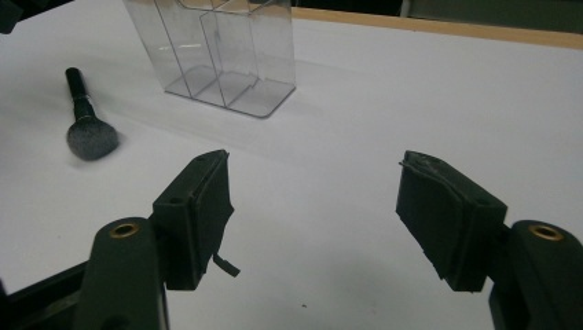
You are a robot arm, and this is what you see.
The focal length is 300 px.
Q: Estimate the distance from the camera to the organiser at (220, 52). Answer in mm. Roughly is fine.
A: 223 millimeters
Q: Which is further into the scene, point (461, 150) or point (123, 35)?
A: Point (123, 35)
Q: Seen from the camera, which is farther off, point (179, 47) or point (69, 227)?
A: Point (179, 47)
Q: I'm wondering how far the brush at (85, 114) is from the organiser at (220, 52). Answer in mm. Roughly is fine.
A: 128 millimeters
